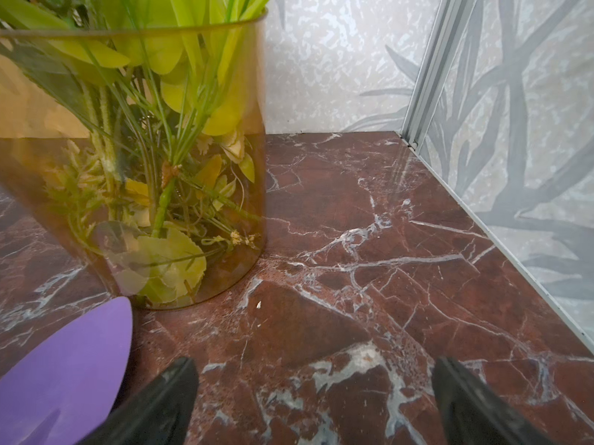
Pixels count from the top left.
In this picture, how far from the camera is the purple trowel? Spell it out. fifteen centimetres
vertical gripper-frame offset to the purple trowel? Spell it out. six centimetres down
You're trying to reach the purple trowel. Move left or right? left
